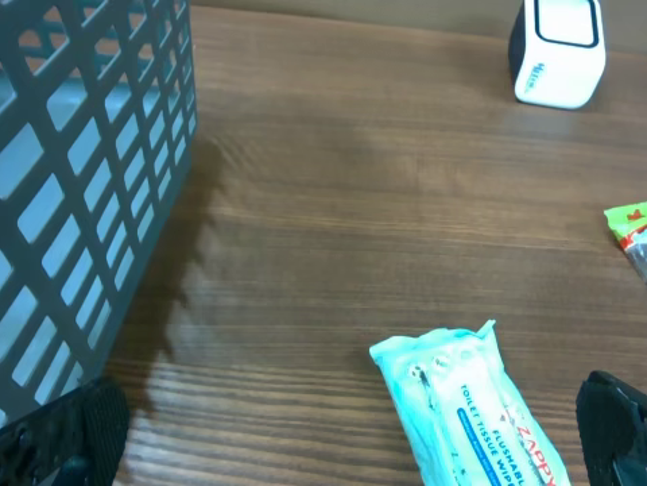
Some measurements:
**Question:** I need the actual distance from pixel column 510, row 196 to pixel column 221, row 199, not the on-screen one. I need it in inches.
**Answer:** About 10.1 in.

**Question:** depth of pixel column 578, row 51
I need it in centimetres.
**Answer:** About 44.8 cm.

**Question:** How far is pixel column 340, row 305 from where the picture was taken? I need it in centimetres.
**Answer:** About 31.2 cm.

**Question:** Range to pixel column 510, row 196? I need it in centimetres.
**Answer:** About 39.1 cm.

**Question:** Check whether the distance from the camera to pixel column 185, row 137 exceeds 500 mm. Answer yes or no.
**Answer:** No.

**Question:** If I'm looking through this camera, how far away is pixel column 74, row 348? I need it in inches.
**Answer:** About 8.4 in.

